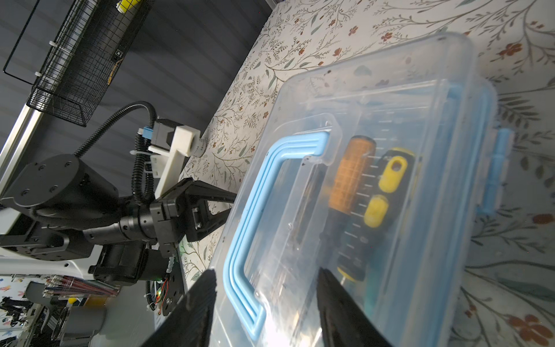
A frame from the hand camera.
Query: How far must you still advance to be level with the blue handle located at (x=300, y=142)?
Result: Approx. 8.6 centimetres
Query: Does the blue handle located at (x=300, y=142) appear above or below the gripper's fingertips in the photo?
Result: Above
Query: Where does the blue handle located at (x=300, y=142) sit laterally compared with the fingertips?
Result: Right: 2.8 centimetres
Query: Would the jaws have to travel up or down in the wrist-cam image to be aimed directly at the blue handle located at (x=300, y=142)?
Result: Up
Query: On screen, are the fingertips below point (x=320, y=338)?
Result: No
